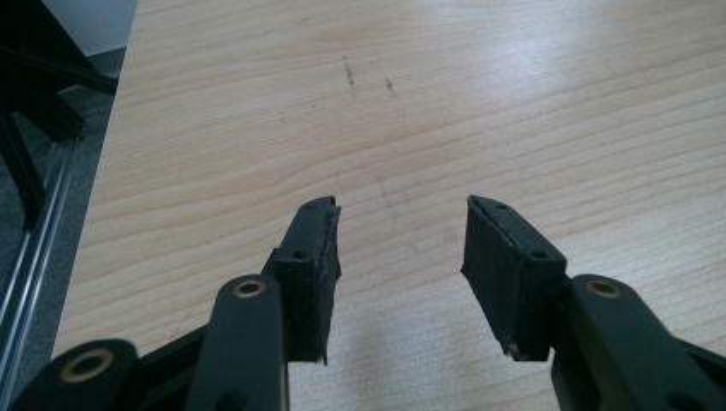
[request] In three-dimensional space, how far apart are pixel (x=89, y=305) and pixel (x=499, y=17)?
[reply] It comes to 0.272 metres.
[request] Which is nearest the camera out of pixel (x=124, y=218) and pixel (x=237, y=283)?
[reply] Looks like pixel (x=237, y=283).
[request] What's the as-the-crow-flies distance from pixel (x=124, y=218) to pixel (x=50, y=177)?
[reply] I get 1.301 metres.
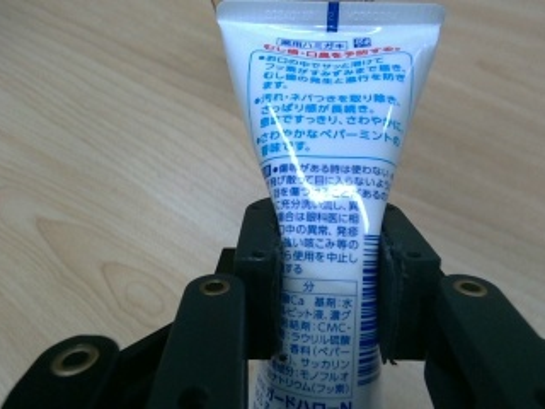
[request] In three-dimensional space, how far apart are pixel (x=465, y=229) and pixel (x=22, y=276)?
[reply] It comes to 0.240 metres.
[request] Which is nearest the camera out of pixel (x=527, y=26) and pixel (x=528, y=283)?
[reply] Looks like pixel (x=528, y=283).
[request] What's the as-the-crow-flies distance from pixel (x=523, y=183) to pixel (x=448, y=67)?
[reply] I get 0.086 metres.
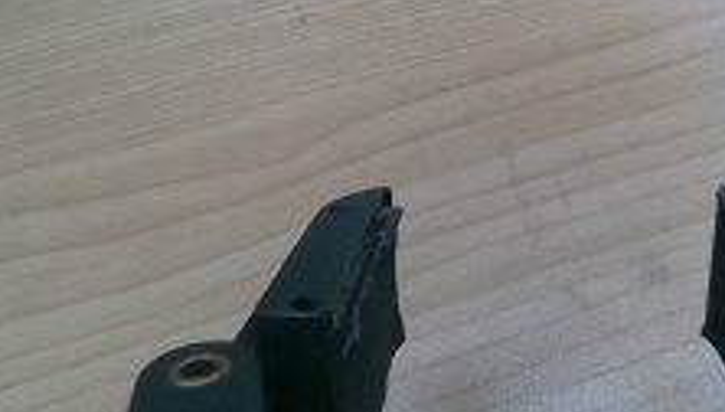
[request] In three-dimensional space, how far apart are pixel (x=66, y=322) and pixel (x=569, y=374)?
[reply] It comes to 0.106 metres.
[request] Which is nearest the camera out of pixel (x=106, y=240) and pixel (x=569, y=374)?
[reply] Looks like pixel (x=569, y=374).
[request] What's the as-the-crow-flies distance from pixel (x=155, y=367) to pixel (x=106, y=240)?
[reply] I get 0.105 metres.
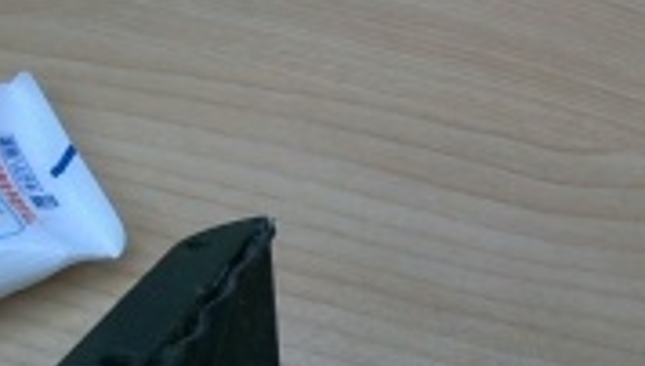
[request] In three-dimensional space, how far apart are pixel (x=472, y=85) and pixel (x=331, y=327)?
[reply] It comes to 0.074 metres.
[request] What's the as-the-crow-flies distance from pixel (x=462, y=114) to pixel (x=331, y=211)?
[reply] I get 0.041 metres.
